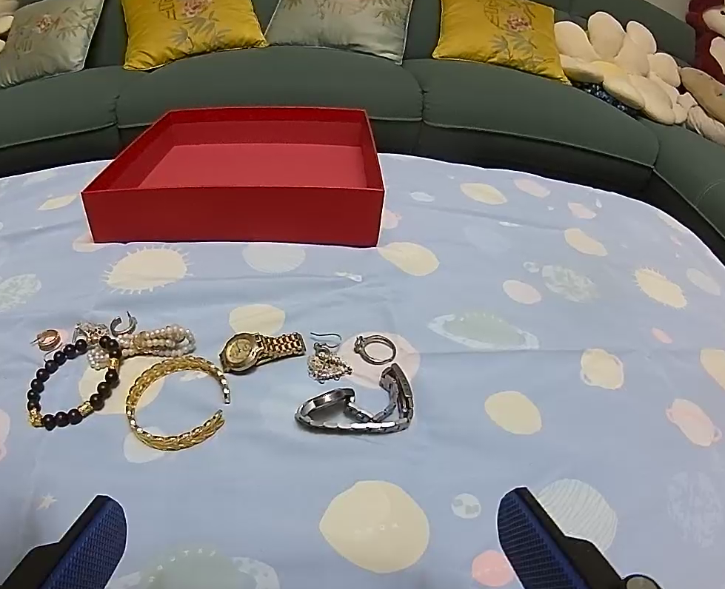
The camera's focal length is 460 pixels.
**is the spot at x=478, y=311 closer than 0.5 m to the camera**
yes

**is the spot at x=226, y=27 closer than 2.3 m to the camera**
yes

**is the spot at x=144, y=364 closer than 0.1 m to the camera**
no

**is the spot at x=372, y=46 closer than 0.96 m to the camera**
no

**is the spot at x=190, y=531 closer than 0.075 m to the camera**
no

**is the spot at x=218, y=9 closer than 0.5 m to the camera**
no

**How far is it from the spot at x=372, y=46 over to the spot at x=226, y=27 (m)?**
0.427 m

